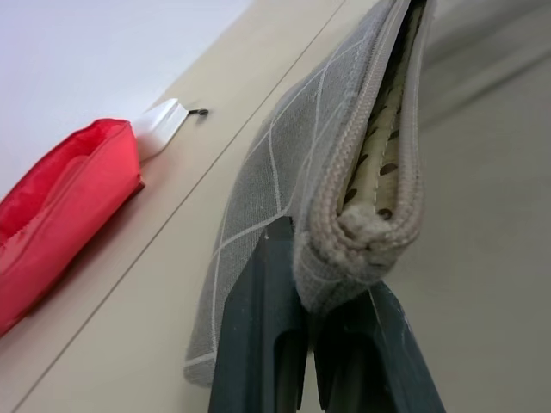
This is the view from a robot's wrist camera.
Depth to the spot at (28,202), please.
Approximately 40.9 centimetres
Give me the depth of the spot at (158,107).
Approximately 46.4 centimetres
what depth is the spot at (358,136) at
Approximately 6.7 centimetres
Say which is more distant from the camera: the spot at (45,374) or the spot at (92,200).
The spot at (92,200)
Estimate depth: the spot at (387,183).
Approximately 6.1 centimetres
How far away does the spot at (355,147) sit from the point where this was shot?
Approximately 6.6 centimetres
